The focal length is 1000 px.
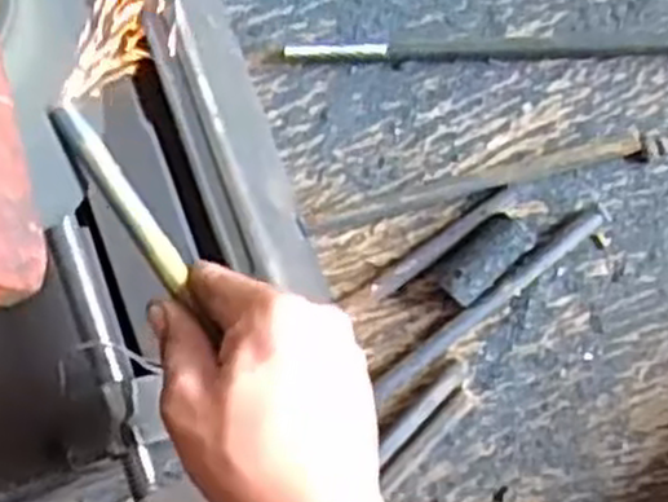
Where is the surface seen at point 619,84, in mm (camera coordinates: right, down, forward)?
(163, -95, 564)

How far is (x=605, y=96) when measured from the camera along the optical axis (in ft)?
1.856

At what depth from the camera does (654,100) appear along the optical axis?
55.9 cm

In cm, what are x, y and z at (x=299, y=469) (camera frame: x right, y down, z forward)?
(-1.2, 7.7, 35.5)

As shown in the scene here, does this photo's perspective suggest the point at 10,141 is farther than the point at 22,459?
No

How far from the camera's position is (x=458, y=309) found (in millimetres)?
564

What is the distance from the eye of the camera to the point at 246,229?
0.541 meters

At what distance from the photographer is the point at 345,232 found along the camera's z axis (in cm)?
60.0

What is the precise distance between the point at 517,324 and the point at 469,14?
0.604ft

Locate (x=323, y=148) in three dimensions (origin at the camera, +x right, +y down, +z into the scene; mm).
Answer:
(-6, -61, 605)

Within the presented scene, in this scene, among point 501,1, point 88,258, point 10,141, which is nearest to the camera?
point 10,141

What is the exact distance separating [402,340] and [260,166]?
5.09 inches

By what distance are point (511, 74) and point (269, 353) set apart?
28.1 cm

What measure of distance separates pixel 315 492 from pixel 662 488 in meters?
0.273

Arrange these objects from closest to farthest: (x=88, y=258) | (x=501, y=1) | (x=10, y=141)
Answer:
(x=10, y=141) → (x=88, y=258) → (x=501, y=1)

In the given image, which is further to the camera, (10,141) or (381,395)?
(381,395)

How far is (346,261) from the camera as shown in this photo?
0.597 m

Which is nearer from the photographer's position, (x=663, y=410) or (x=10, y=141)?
(x=10, y=141)

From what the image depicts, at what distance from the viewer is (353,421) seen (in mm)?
392

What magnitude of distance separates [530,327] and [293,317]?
0.224 meters

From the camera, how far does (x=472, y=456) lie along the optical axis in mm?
568

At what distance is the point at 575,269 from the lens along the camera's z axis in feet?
1.846

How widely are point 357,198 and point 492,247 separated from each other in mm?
91
